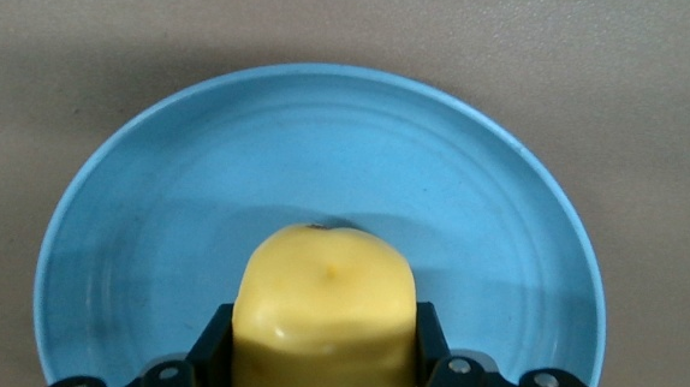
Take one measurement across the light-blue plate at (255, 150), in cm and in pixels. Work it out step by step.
True size ≈ 17.2 cm
Opposite edges: (49, 226), (580, 225)
Size in pixels = √((580 − 49)² + (226 − 225)²) = 531 px
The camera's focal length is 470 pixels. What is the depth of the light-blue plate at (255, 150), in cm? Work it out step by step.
Depth = focal length × true size / size in pixels = 470 × 17.2 / 531 = 15.2 cm
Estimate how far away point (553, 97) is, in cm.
15.9
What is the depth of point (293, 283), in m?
0.132
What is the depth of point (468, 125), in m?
0.148
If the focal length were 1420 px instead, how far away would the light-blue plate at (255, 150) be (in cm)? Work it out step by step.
Depth = focal length × true size / size in pixels = 1420 × 17.2 / 531 = 46.0 cm
